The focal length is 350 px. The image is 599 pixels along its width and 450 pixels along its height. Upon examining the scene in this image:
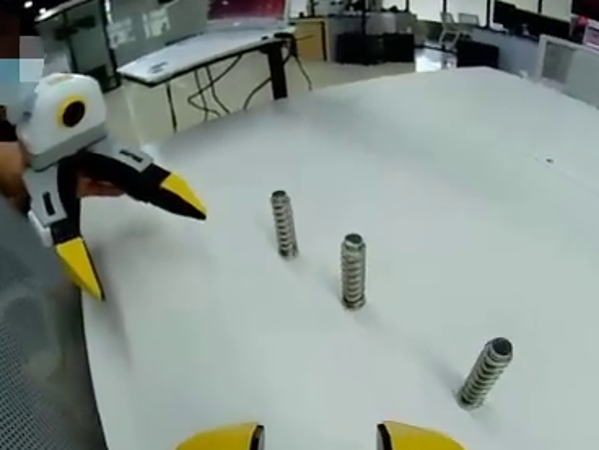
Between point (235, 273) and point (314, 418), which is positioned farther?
point (235, 273)

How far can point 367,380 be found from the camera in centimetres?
18.6

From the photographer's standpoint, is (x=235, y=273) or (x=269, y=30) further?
(x=269, y=30)

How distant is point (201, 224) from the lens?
13.51 inches

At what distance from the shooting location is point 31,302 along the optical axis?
261 millimetres

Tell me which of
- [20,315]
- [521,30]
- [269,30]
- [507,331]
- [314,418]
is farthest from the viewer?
[521,30]

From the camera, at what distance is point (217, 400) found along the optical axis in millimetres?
186

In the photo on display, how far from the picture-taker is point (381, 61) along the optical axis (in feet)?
14.98

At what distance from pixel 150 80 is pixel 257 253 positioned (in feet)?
1.06

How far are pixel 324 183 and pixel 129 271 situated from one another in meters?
0.22

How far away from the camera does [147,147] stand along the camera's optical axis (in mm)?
575

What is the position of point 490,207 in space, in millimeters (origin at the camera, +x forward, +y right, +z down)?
(315, 194, -23)

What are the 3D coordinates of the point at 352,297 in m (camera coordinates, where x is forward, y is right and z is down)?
(0.230, 0.036, 0.049)

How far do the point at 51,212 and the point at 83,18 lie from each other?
19.346 feet

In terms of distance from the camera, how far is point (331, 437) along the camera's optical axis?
0.16 metres

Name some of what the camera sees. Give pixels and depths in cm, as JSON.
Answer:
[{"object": "leaning spring", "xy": [485, 374], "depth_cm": 14.4}]

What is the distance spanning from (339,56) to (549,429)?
206.06 inches

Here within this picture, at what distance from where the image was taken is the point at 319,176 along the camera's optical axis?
391mm
